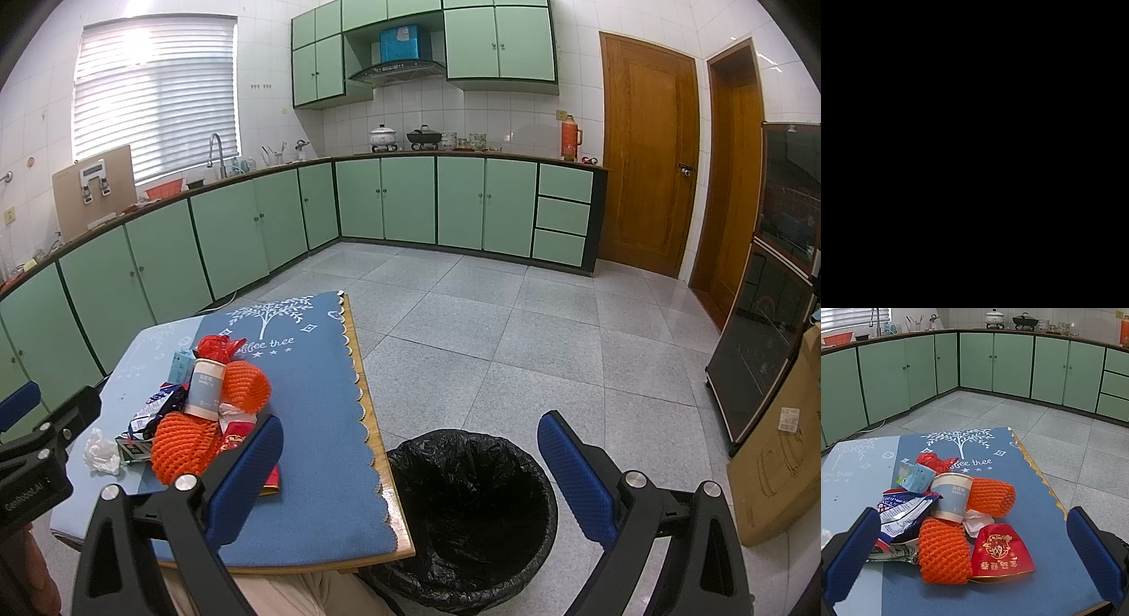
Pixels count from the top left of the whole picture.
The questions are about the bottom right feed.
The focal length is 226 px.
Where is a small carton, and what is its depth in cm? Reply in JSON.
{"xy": [914, 476], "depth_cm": 36.6}
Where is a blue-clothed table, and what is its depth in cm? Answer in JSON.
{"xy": [991, 603], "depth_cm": 25.2}
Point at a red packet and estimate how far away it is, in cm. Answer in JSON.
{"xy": [1002, 554], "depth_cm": 29.2}
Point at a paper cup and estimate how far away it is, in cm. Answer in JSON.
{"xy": [953, 497], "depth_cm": 34.2}
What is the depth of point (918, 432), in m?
1.827
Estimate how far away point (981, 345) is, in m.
2.415
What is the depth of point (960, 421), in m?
2.026
